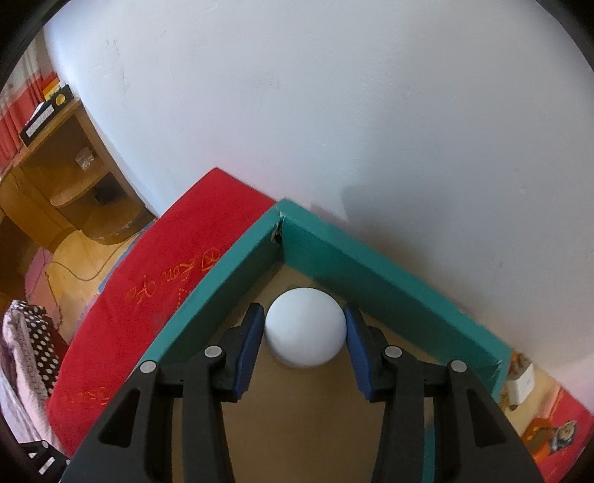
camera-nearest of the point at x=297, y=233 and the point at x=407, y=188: point at x=407, y=188
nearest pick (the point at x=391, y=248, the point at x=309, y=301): point at x=309, y=301
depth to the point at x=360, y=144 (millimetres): 93
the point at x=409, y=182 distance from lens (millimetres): 93
